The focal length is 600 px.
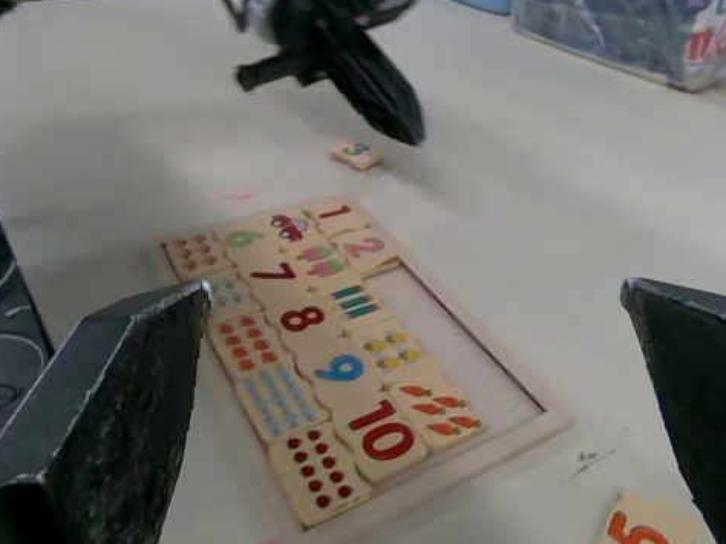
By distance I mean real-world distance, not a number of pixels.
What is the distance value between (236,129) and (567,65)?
37.9 cm

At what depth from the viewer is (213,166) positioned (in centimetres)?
40.5

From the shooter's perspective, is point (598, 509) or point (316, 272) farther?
point (316, 272)

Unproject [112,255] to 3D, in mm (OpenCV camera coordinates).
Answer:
(-136, -9, 322)

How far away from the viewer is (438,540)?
0.680ft

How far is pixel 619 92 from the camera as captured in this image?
1.877 ft

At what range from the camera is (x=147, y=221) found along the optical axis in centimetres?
34.8

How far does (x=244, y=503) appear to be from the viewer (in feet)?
0.700

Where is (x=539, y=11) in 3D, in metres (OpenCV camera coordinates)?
(0.201, -0.298, 0.673)

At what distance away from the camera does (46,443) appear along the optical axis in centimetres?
5.7

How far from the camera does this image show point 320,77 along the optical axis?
14.39 inches

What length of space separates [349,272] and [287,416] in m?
0.098

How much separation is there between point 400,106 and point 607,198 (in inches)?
6.46

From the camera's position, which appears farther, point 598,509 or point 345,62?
point 345,62

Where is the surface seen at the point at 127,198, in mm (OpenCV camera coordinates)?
(-146, -46, 368)

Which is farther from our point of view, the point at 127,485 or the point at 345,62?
the point at 345,62

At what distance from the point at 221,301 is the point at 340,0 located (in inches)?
7.04

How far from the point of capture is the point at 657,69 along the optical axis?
0.591 metres

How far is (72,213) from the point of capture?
13.81 inches

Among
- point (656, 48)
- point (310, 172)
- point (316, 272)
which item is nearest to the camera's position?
point (316, 272)

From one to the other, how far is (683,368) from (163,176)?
0.363m

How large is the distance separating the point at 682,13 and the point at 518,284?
40.7 centimetres

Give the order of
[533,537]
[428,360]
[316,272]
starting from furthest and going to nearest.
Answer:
[316,272] > [428,360] > [533,537]
